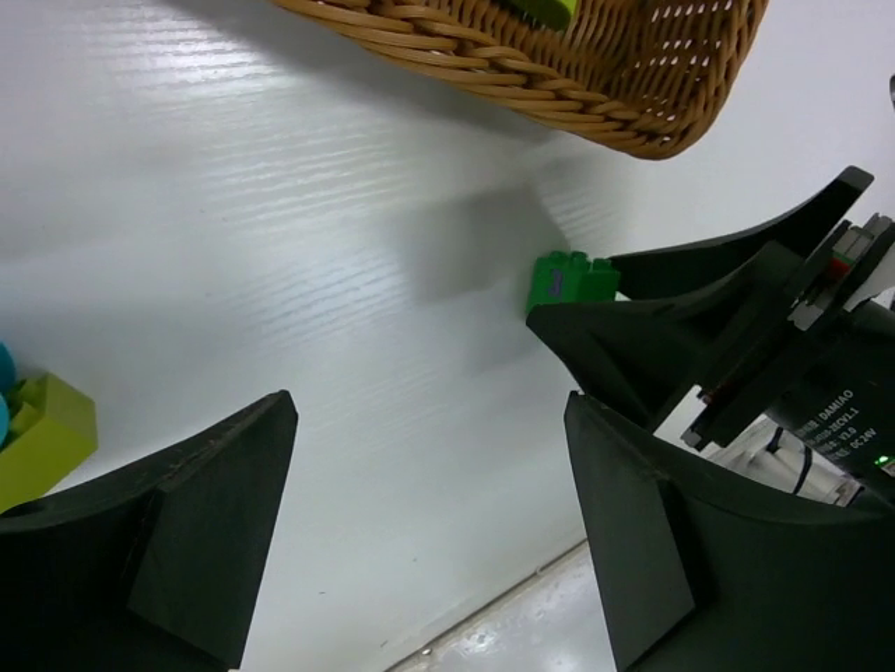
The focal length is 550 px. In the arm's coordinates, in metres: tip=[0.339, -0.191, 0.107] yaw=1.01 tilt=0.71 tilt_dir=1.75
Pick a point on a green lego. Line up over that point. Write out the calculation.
Green lego: at (51, 437)
Where the gripper would land: (304, 300)
Gap right in the picture ~ -0.092 m
Gap up in the picture ~ -0.017 m
Picture right, in the arm's axes = (cos(yaw), sin(yaw)) = (cos(1.01), sin(1.01)) = (0.532, 0.847)
Picture up, in the arm's axes = (-sin(yaw), cos(yaw)) = (-0.847, 0.532)
Move = gap right * picture right + gap up * picture up = -0.092 * (0.532, 0.847) + (-0.017) * (-0.847, 0.532) = (-0.035, -0.087) m
New position = tip + move = (0.339, -0.191) + (-0.035, -0.087) = (0.304, -0.278) m
Distance to move = sqrt((-0.035)**2 + (-0.087)**2) = 0.094 m
Already lined up (within 0.02 m)? 0.094 >= 0.02, so no
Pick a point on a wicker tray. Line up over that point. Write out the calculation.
Wicker tray: at (638, 76)
Where the gripper would land: (304, 300)
Gap right in the picture ~ 0.152 m
Gap up in the picture ~ 0.086 m
Picture right, in the arm's axes = (cos(yaw), sin(yaw)) = (cos(1.01), sin(1.01)) = (0.532, 0.847)
Picture up, in the arm's axes = (-sin(yaw), cos(yaw)) = (-0.847, 0.532)
Move = gap right * picture right + gap up * picture up = 0.152 * (0.532, 0.847) + 0.086 * (-0.847, 0.532) = (0.008, 0.174) m
New position = tip + move = (0.339, -0.191) + (0.008, 0.174) = (0.347, -0.017) m
Distance to move = sqrt(0.008**2 + 0.174**2) = 0.174 m
Already lined up (within 0.02 m)? 0.174 >= 0.02, so no
